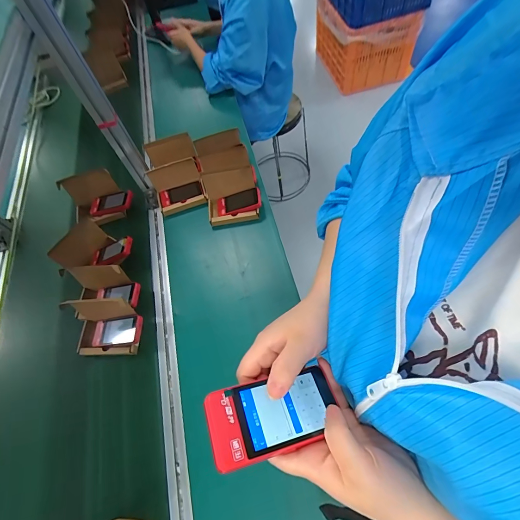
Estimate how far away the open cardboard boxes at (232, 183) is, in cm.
88.6
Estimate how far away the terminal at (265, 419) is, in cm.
28.6
